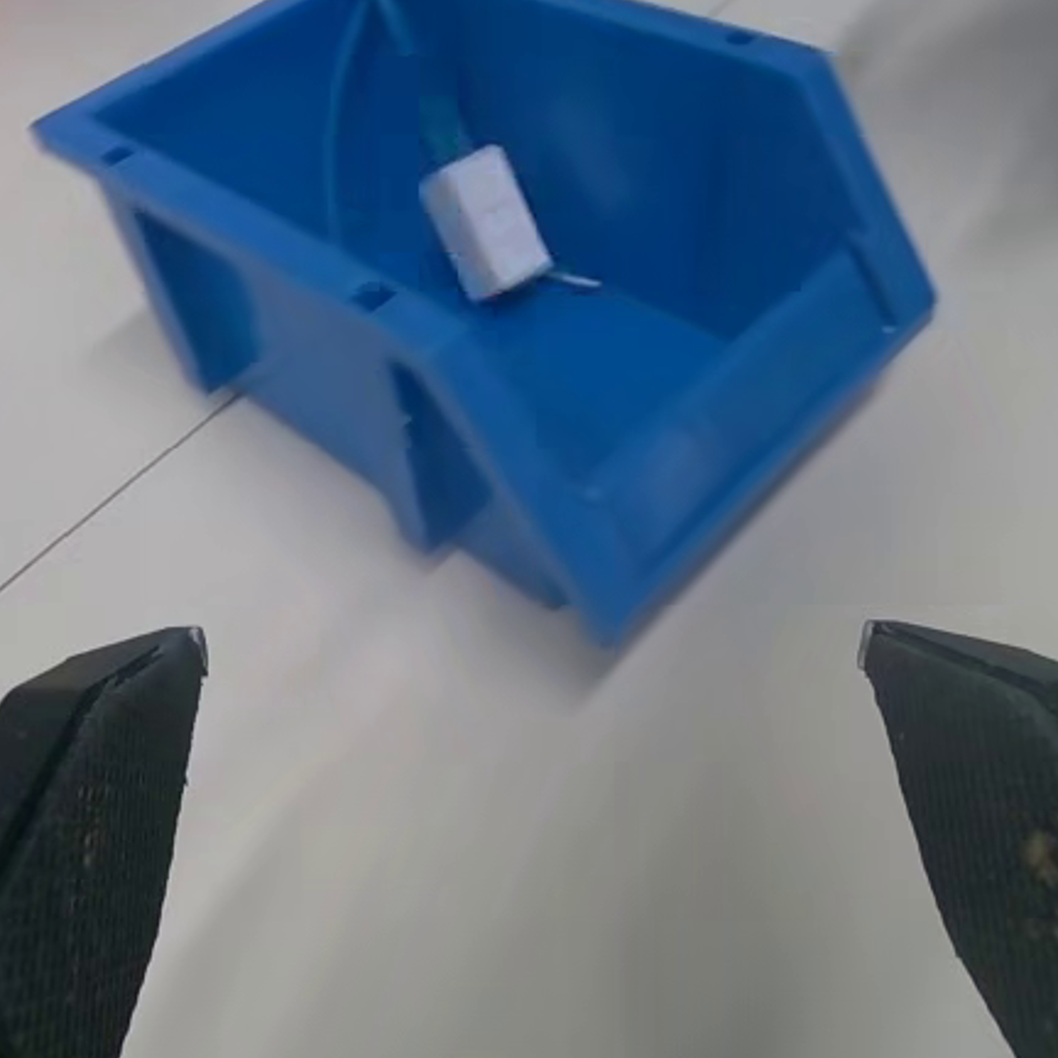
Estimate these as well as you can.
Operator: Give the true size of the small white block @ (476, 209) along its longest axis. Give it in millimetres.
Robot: I'd say 37 mm.
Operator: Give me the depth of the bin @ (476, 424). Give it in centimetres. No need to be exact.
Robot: Estimated at 17 cm.
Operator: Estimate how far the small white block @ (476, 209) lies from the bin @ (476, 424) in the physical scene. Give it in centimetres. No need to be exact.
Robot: Estimated: 13 cm.
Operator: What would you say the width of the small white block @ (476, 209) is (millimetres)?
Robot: I'd say 25 mm.
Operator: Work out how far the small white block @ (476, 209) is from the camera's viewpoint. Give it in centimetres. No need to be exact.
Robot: Roughly 27 cm.
